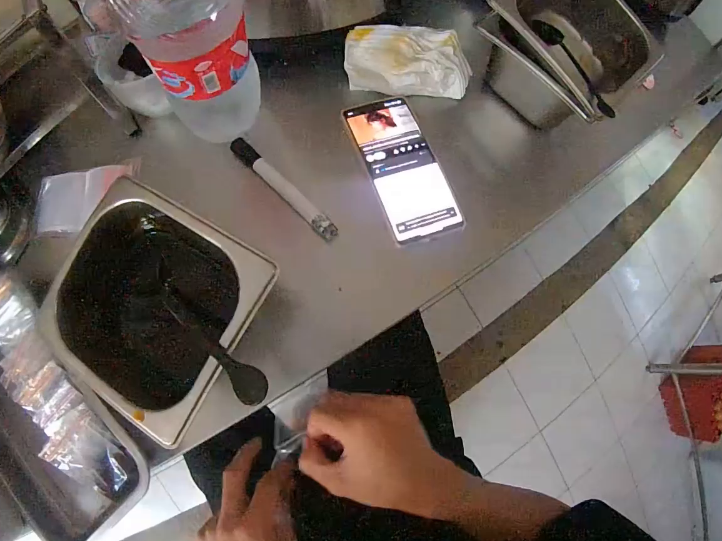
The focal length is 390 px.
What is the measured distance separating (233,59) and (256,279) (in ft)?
0.547

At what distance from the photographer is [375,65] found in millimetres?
392

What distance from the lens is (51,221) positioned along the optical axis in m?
0.344

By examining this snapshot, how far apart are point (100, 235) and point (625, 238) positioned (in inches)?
72.37

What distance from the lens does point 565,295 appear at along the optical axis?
1.310 metres

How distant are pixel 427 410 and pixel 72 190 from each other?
21.83 inches

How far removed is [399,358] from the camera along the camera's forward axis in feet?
1.773

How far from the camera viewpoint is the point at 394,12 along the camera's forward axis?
414 millimetres

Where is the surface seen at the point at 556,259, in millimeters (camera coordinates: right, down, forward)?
(730, -52, 1308)

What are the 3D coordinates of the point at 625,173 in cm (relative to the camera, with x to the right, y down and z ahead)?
(128.0, -48.8, 149.4)

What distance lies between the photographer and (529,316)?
4.169 feet

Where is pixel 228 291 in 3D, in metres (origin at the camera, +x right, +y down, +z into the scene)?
(-0.093, 0.015, 0.261)

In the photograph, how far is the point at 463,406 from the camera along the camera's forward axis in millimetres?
1141

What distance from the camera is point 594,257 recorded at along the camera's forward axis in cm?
137.1

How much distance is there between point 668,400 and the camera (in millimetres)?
1292

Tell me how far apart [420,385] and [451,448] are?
105 millimetres

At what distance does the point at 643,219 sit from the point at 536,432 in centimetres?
114.5
